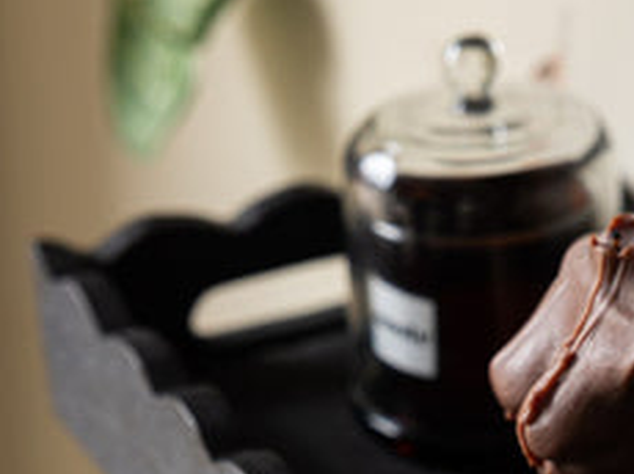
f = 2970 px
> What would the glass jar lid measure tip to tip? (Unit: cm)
7.4
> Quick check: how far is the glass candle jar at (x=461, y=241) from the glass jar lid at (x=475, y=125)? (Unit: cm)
4.4
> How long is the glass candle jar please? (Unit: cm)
12.6
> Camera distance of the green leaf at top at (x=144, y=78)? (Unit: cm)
117.0
